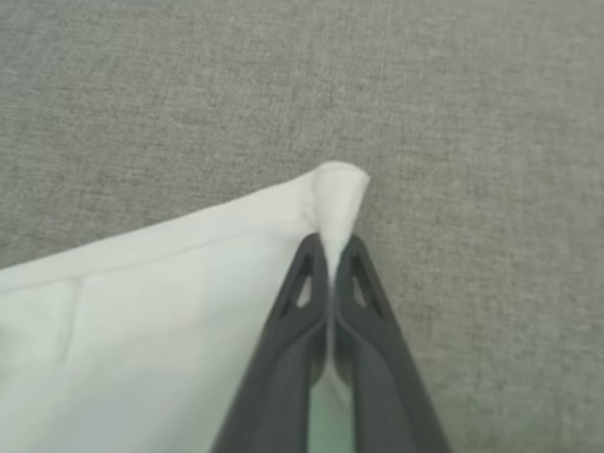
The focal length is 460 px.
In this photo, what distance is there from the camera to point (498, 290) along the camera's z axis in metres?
0.099

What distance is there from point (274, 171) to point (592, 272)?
3.04 inches

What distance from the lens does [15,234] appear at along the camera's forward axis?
0.113 meters

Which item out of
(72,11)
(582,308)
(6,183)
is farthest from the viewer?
(72,11)

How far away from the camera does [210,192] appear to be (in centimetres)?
11.3

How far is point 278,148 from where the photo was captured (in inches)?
4.55

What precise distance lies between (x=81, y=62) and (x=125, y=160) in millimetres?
36

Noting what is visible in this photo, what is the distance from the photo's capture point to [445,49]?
125mm

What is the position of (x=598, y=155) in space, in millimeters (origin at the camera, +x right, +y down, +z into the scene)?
(74, -18, 108)

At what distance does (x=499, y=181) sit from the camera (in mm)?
107

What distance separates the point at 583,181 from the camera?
106 millimetres

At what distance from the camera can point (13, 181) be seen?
0.388 ft

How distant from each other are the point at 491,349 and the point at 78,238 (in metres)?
0.097

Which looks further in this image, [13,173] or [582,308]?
[13,173]

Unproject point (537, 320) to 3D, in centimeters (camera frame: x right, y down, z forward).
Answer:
(5.1, 2.0, 9.6)

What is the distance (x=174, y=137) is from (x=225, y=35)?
0.035 metres

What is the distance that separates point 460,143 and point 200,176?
0.065 m

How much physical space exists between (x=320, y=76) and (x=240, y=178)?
0.036 metres

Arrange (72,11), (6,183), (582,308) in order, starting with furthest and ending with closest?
(72,11) > (6,183) > (582,308)

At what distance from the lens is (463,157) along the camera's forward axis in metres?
0.110

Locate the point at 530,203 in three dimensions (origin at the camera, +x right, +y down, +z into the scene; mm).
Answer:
(54, -5, 105)

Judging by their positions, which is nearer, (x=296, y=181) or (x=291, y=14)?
(x=296, y=181)

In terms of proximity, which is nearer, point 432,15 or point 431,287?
point 431,287
